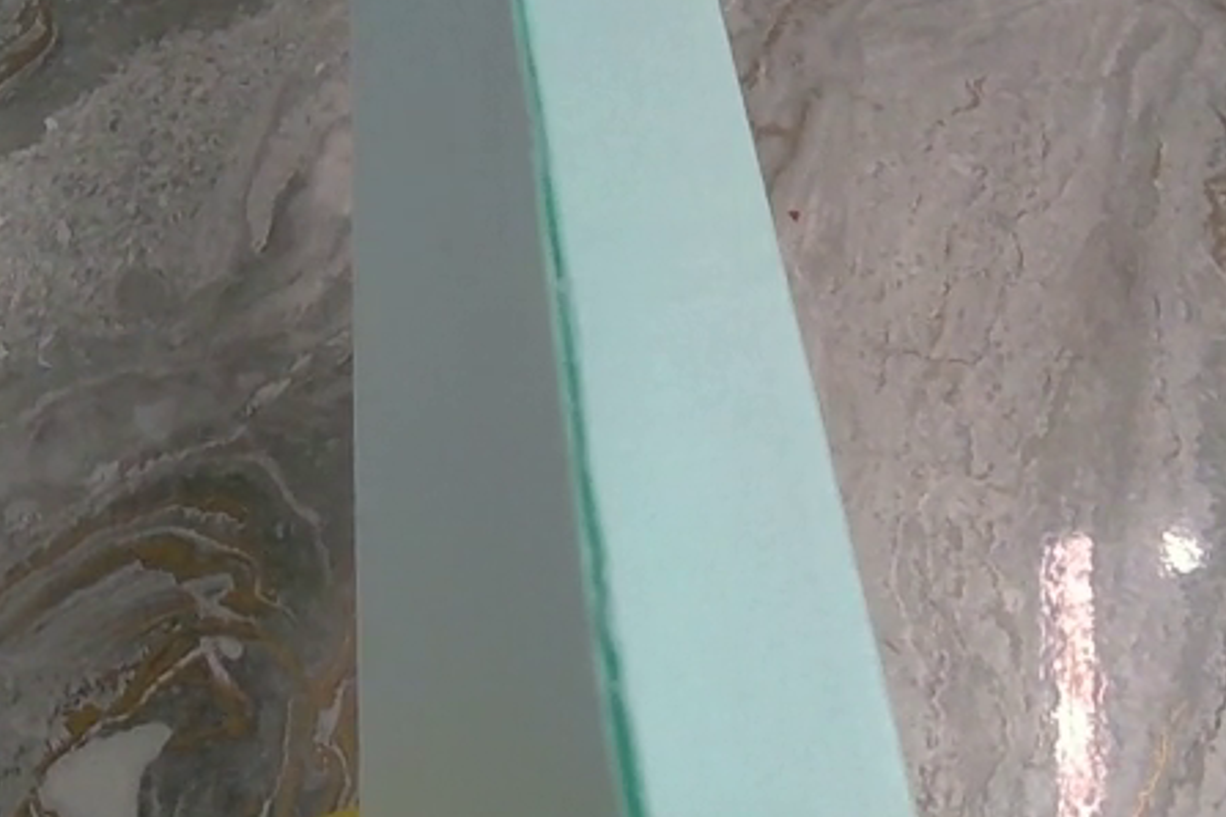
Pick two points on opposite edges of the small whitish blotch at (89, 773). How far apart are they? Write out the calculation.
Real span: about 1.4 cm
Opposite edges: (57, 762), (137, 790)
Span in pixels = sqrt((137 - 57)^2 + (790 - 762)^2) = 85 px
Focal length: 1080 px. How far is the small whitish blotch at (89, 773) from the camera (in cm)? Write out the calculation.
Depth = focal length * real span / span in pixels = 1080 * 1.4 / 85 = 17.8 cm
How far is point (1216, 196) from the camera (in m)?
0.257
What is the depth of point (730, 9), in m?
0.267
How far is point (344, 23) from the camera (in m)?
0.252
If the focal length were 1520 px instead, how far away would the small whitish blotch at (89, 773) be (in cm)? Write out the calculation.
Depth = focal length * real span / span in pixels = 1520 * 1.4 / 85 = 25.0 cm
